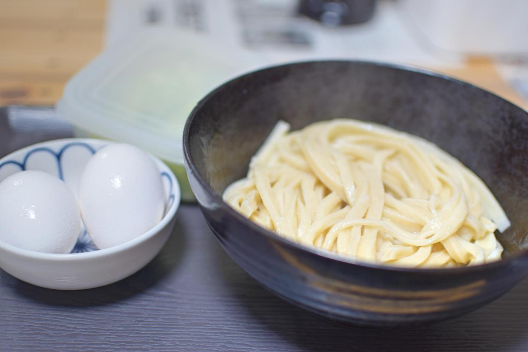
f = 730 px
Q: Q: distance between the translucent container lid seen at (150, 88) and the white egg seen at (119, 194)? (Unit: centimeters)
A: about 12.6cm
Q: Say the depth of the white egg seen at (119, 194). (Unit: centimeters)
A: about 39.7cm
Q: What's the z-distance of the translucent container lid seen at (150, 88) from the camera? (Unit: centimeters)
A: about 50.2cm
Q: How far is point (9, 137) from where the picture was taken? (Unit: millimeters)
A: about 489mm
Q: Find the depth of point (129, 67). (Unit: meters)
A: about 0.516m
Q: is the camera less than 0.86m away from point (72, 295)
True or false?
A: true
